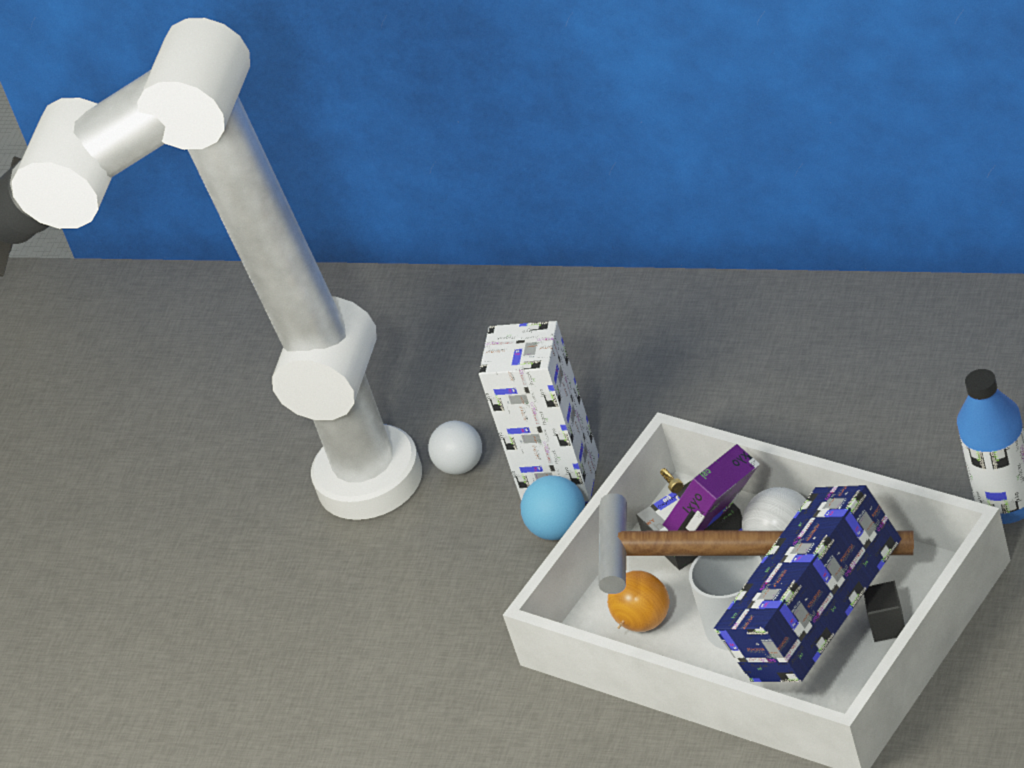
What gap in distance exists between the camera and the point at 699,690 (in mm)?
3888

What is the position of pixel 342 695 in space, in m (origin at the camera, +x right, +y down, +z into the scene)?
(-0.171, 0.315, 4.073)

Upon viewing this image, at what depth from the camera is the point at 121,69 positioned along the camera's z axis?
470.4 cm

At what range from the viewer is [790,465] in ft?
13.337

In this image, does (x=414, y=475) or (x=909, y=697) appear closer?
(x=909, y=697)

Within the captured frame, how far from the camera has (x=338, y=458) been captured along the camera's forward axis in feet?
13.857

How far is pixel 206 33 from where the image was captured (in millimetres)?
3913

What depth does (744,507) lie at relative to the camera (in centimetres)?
412.6

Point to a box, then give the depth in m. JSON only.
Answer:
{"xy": [808, 584], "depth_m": 3.850}

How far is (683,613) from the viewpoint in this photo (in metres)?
4.039

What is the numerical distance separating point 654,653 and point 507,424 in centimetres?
33.8

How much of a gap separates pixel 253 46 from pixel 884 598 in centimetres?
112.5

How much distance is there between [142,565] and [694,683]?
0.700m

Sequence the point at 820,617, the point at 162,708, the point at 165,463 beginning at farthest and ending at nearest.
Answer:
the point at 165,463 > the point at 162,708 > the point at 820,617

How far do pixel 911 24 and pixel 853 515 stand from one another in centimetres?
67.3

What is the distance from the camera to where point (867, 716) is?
3809 millimetres

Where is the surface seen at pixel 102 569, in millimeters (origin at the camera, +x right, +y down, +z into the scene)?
(-436, 198, 4291)

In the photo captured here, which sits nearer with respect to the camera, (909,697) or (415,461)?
(909,697)
